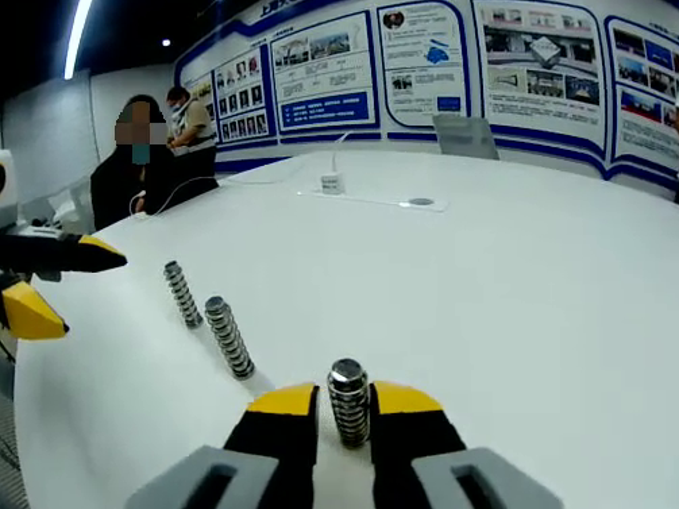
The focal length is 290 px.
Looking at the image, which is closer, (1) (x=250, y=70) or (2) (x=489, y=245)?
(2) (x=489, y=245)

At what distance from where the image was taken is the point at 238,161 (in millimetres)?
3424

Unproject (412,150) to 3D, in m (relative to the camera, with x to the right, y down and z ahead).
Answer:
(0.583, -0.834, 2.123)

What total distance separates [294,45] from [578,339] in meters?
2.989

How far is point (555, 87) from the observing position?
123.4 centimetres

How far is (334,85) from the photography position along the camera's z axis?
2.207 m

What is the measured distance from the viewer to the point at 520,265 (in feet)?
0.814

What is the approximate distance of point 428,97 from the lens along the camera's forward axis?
5.992ft

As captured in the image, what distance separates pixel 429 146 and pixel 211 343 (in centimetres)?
219.1

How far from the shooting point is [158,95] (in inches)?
135.57

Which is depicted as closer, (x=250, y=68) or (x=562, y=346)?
(x=562, y=346)

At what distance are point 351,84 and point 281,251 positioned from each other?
230.4 centimetres

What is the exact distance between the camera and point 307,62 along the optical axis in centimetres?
222.3

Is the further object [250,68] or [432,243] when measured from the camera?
[250,68]

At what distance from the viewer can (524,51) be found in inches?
48.78

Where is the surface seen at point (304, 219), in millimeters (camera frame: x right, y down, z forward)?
(-52, -52, 418)

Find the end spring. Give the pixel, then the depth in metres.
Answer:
(347, 382), 0.094 metres

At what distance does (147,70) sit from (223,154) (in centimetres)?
226.0
